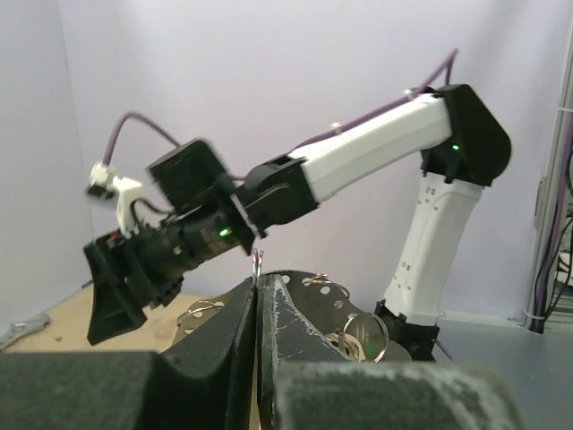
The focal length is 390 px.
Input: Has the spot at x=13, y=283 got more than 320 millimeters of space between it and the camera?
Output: yes
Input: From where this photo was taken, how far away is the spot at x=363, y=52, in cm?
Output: 72.6 centimeters.
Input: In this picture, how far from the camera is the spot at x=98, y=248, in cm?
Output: Depth: 37.5 centimeters.
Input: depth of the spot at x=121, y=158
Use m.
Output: 0.924 meters.
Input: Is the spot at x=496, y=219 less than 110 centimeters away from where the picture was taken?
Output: yes
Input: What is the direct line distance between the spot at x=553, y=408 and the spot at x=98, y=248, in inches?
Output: The distance is about 25.4 inches.
